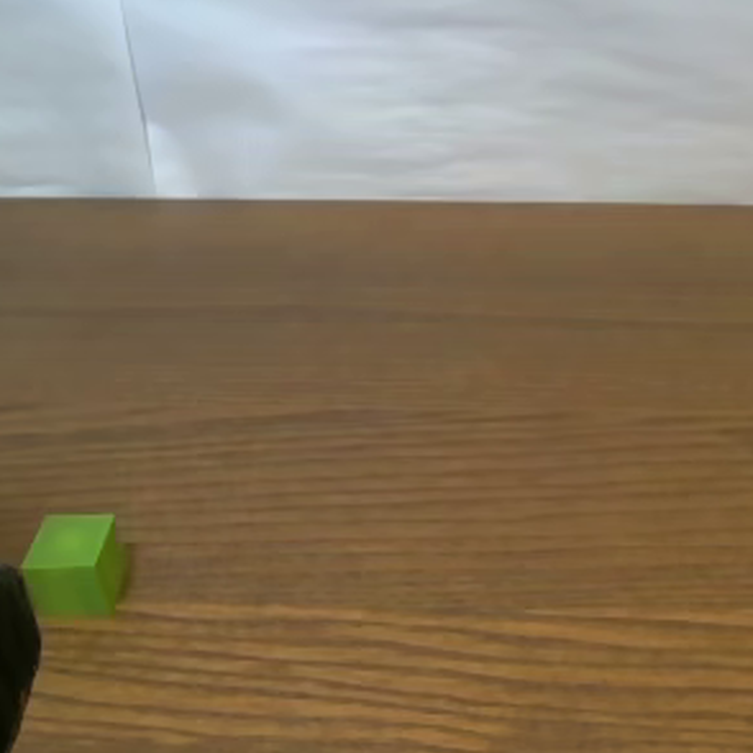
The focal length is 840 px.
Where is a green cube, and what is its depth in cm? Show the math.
Pixel: (75, 564)
Opposite edges: (24, 566), (126, 566)
Span in the image = 126 − 24 = 102 px
Actual span ≈ 3.5 cm
Depth = focal length × actual span / span in the image = 840 × 3.5 / 102 = 28.8 cm
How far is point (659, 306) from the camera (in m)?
0.493
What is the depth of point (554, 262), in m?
0.539
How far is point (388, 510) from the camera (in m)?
0.351
